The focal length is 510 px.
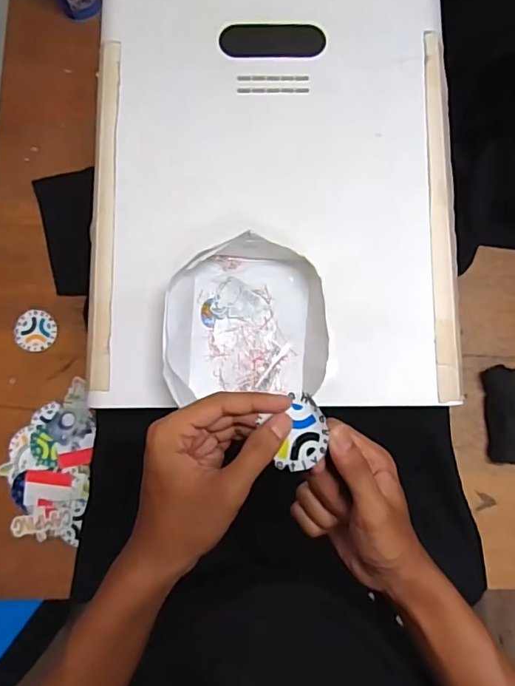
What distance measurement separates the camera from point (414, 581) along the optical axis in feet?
1.206

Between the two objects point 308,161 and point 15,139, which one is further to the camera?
point 15,139

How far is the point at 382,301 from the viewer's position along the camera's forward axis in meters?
0.556

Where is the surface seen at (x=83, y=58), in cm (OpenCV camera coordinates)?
(-26.9, -43.9, 79.8)

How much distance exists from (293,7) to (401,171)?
0.240 meters

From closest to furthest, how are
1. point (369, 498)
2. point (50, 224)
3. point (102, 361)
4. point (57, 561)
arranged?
1. point (369, 498)
2. point (102, 361)
3. point (57, 561)
4. point (50, 224)

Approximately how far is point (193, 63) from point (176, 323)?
0.314m

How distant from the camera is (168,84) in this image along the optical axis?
1.936 ft

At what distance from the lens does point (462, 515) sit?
65.0 centimetres

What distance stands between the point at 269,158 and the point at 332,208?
9.3 centimetres

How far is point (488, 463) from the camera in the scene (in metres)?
0.686

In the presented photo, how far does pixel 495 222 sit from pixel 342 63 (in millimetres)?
297

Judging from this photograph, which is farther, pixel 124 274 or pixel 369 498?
pixel 124 274

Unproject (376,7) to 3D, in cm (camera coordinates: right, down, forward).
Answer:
(14.0, -39.3, 59.9)

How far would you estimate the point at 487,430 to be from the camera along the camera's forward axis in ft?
2.266

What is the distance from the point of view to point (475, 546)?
657 millimetres

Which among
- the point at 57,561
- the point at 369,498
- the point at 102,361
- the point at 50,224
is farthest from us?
the point at 50,224

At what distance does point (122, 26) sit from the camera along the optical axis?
60.6 cm

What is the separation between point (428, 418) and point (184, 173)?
40.9 centimetres

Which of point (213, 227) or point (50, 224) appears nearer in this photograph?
point (213, 227)

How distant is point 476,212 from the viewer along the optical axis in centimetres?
69.4

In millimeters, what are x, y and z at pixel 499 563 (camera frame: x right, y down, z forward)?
(317, 290, 669)

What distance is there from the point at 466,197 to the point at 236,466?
21.35 inches
